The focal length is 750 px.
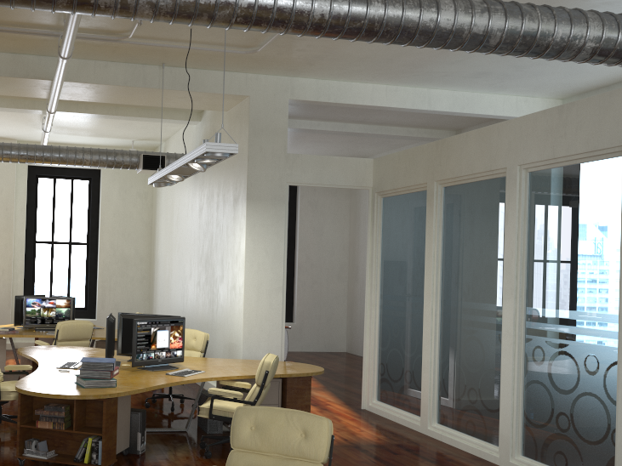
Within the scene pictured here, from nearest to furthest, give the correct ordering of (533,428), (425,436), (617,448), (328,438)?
(328,438), (617,448), (533,428), (425,436)

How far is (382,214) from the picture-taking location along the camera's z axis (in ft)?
34.5

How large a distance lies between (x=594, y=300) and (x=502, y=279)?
1.24 m

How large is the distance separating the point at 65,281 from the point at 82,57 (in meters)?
15.3

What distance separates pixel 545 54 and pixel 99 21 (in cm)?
451

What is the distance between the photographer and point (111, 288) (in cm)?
1596

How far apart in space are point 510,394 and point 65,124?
9.31 meters

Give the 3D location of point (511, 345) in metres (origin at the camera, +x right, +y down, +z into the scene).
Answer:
(1.90, 1.10, 7.79)

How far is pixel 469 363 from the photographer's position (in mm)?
8548

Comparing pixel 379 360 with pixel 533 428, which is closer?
pixel 533 428

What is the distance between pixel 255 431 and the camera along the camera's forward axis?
454 centimetres

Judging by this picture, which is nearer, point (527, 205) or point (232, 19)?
point (232, 19)

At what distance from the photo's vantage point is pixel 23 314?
37.9 ft

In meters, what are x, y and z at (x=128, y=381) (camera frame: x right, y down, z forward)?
(-1.73, 1.42, 6.99)

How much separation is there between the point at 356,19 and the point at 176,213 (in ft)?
31.2

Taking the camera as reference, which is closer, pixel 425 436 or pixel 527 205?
pixel 527 205

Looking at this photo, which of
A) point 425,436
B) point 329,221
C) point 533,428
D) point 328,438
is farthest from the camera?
point 329,221

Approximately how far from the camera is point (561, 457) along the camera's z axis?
7.21 metres

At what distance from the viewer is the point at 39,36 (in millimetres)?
8252

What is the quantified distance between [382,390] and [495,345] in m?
2.50

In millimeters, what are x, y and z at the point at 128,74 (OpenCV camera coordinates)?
(-2304, -2032, 9443)

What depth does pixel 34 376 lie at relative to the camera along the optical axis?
6942 millimetres

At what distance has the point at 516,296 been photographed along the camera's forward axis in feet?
25.6
